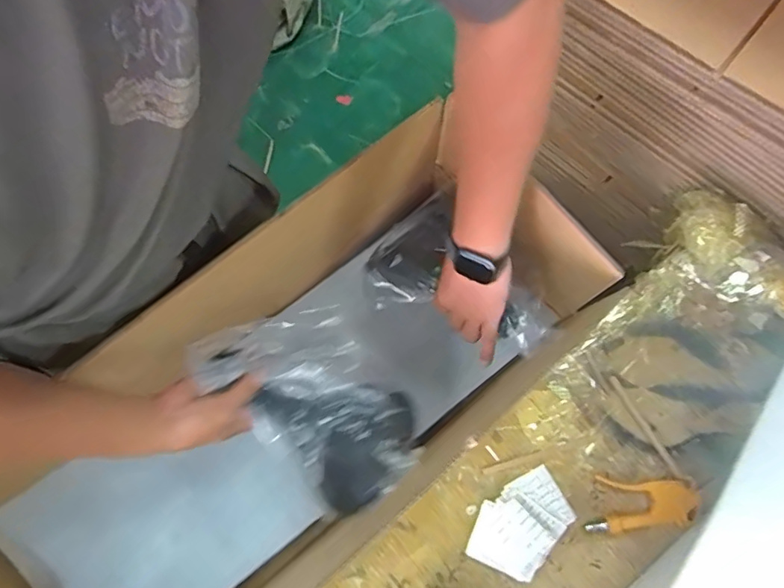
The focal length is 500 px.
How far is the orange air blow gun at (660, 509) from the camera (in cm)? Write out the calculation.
Opposite edges: (584, 527), (699, 496)
True span ≈ 14.4 cm
Apparent span = √((699 - 584)² + (527 - 496)²) = 119 px
Distance = focal length · true span / apparent span = 500 · 14.4 / 119 = 60.5 cm
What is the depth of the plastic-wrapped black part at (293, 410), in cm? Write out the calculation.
Opposite edges: (218, 331), (389, 491)
True span ≈ 27.7 cm
Apparent span = √((389 - 218)² + (491 - 331)²) = 234 px
Distance = focal length · true span / apparent span = 500 · 27.7 / 234 = 59.2 cm
